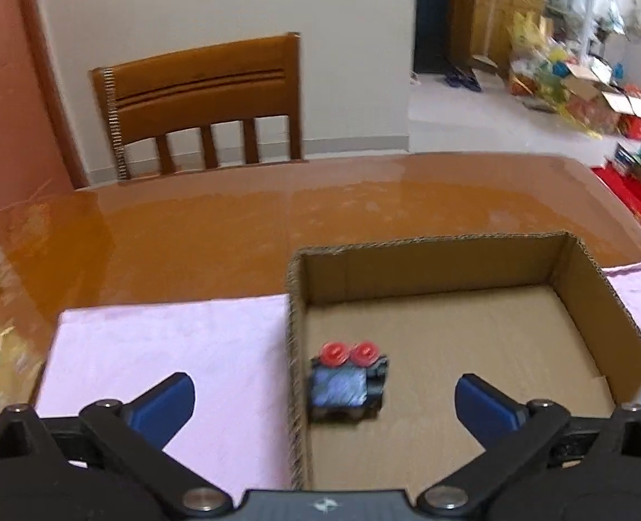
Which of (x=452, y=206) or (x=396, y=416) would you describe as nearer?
(x=396, y=416)

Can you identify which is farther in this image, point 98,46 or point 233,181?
point 98,46

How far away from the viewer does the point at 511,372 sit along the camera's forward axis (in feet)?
0.962

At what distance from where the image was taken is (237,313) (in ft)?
1.178

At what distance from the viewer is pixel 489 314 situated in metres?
0.338

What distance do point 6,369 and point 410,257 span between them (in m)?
0.354

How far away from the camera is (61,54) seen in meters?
1.545

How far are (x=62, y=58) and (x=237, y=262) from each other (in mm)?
1928

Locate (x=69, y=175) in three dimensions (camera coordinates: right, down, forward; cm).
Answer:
(-134.1, -47.1, 188.9)

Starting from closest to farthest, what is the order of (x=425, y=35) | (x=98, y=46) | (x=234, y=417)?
(x=234, y=417)
(x=98, y=46)
(x=425, y=35)

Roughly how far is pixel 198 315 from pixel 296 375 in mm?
156

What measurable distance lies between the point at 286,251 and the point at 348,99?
5.808 ft

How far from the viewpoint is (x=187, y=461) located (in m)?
0.258

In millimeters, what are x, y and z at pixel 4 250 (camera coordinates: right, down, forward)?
(-436, -20, 446)

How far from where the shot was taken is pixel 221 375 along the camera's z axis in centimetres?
31.3

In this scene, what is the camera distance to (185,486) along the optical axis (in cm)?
6.1

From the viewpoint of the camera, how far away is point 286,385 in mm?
306
